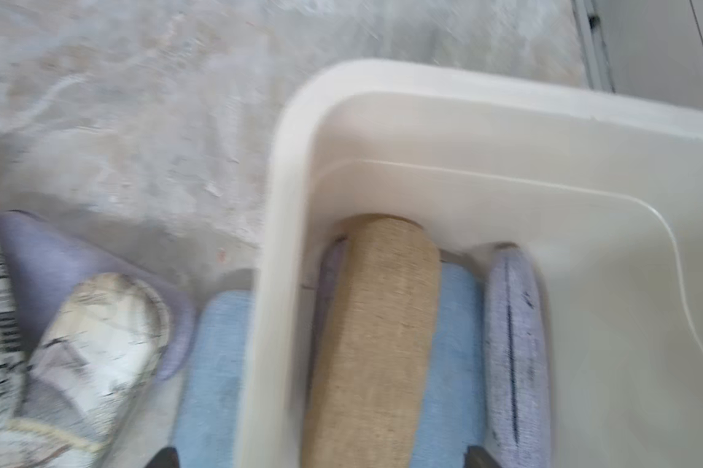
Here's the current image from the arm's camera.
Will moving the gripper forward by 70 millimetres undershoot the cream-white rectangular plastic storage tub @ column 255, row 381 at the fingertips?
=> Nope
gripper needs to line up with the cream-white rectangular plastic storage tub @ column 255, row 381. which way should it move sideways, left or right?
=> Left
